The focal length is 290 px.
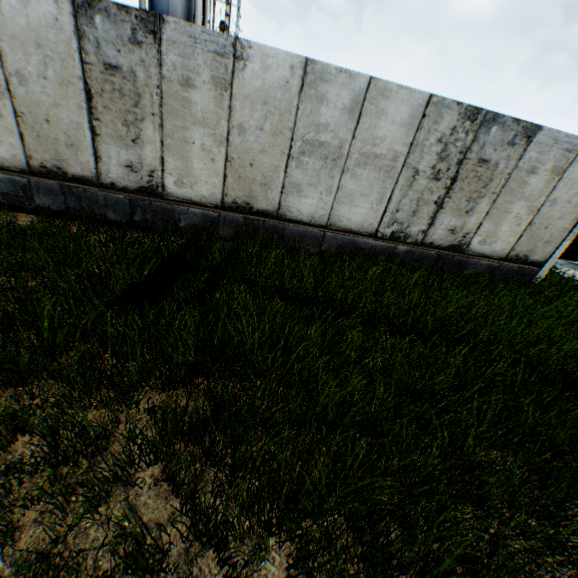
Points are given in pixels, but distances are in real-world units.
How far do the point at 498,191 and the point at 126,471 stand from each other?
329 inches

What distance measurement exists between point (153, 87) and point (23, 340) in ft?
15.0

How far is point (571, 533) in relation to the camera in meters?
2.77

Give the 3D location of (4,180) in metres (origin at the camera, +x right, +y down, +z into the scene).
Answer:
(-5.61, -2.14, 5.69)

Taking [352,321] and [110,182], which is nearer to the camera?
[352,321]

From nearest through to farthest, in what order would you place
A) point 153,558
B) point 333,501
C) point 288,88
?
point 153,558
point 333,501
point 288,88

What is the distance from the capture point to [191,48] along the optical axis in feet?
15.8

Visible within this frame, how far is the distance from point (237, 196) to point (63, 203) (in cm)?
358

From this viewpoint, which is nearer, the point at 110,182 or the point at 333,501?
the point at 333,501

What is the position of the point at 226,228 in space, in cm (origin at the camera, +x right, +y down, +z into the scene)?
(-143, -137, 657)

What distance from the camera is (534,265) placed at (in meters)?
7.80

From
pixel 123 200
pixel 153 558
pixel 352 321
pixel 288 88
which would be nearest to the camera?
pixel 153 558

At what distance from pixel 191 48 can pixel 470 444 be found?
705cm

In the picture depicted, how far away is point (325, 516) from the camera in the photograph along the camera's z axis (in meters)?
2.54

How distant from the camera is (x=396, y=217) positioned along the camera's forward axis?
6.75 meters

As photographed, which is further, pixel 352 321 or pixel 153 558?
pixel 352 321

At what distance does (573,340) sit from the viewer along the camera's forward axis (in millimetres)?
5906

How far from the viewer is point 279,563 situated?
2379 millimetres

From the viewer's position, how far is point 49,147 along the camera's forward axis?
5473mm

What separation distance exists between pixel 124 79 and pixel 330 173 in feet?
13.3

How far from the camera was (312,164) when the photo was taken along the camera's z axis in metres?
5.98

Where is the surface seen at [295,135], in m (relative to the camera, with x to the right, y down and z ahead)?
(0.13, -3.01, 5.65)

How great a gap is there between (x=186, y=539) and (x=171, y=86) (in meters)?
6.36
